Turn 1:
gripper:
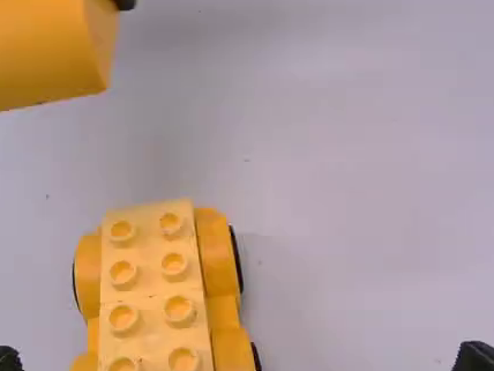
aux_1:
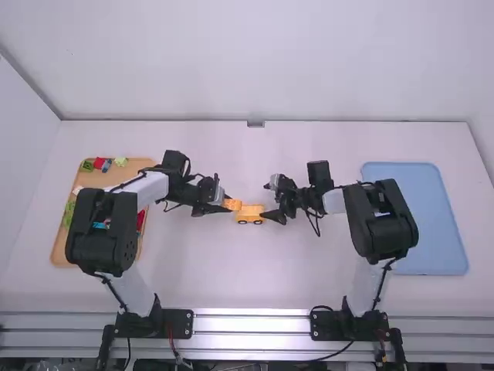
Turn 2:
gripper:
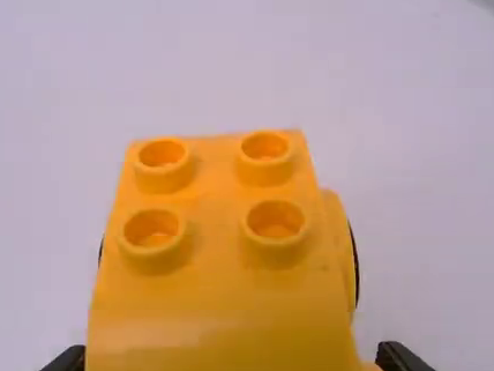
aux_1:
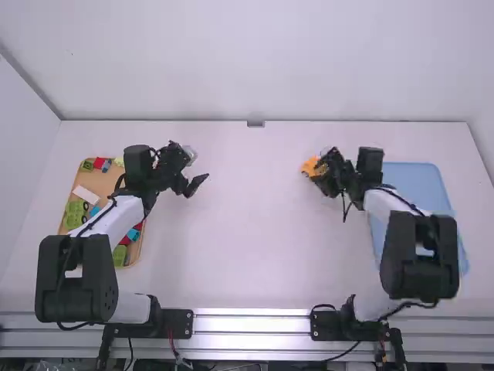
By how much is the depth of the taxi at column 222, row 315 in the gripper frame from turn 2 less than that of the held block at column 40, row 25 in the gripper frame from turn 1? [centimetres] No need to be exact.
5 centimetres
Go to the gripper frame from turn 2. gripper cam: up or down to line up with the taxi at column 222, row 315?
up
